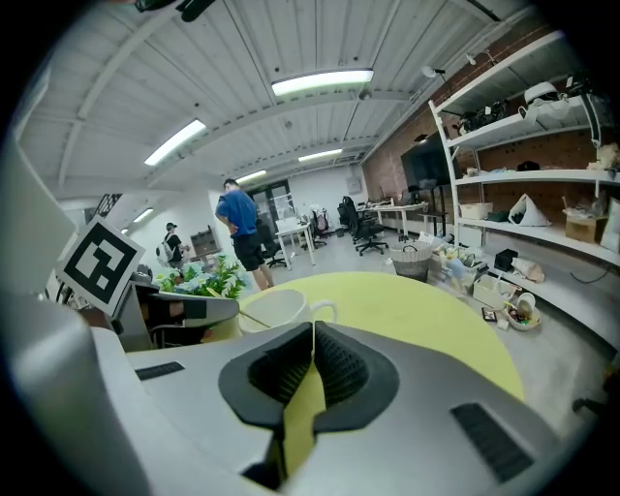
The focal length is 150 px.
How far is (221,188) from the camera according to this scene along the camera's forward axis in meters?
4.351

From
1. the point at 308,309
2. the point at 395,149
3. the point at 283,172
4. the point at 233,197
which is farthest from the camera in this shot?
the point at 283,172

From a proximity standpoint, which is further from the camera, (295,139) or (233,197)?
(295,139)

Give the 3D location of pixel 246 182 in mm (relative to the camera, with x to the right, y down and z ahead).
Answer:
(-2535, -2551, 5014)

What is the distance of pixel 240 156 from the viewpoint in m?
3.569

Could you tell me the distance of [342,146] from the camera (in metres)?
4.138

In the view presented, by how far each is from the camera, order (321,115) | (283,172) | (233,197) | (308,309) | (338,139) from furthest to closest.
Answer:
1. (283,172)
2. (338,139)
3. (321,115)
4. (233,197)
5. (308,309)

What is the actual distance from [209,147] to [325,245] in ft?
13.491

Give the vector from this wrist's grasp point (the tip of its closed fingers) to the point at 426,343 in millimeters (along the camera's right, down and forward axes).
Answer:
(180, 90, 62)

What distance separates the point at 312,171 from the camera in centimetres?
533.8

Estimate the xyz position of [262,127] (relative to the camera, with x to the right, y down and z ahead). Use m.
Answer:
(-1.134, -2.708, 2.596)

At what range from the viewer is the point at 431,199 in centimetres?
212.5

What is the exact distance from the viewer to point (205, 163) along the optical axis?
3186 mm

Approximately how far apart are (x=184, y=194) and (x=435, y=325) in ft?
19.307

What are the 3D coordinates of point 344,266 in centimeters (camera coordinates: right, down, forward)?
(56.6, 31.4, 263.3)

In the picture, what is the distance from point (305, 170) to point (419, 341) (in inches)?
235.84

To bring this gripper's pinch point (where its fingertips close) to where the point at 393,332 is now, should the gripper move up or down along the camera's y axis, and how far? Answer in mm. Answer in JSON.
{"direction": "down", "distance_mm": 88}

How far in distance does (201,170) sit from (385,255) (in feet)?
17.642

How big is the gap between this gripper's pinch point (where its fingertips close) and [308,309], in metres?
0.097

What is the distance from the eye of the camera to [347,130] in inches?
132.59

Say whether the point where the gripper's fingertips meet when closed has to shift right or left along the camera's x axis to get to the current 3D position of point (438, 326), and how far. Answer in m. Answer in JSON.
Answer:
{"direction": "right", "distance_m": 0.218}

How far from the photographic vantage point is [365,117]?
9.411 feet

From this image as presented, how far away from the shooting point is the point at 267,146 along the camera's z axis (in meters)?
3.520

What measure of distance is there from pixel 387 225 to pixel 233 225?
4.601 m

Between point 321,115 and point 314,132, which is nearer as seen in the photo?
point 321,115

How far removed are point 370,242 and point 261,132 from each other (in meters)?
3.556
